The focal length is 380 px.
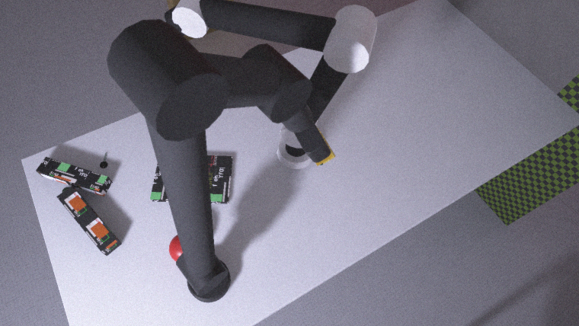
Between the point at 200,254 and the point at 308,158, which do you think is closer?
the point at 200,254

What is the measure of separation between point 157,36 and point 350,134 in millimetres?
889

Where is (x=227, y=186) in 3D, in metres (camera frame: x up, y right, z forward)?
(-0.064, -0.171, 1.038)

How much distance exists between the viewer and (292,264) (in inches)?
37.62

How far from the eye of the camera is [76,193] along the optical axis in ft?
3.197

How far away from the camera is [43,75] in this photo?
2.038 metres

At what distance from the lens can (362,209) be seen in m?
1.039

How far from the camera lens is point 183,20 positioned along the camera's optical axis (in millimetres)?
846

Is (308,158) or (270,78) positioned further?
(308,158)

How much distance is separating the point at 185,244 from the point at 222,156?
48.8 cm

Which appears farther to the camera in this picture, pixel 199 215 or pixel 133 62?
pixel 199 215

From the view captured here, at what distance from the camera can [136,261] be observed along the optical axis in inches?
36.90

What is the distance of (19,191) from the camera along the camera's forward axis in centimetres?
170.5

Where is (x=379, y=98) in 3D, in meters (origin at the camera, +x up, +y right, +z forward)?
(0.210, 0.292, 1.232)

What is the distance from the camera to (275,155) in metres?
1.107

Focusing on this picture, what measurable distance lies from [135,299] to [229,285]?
225mm

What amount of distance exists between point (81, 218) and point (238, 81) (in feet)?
2.470
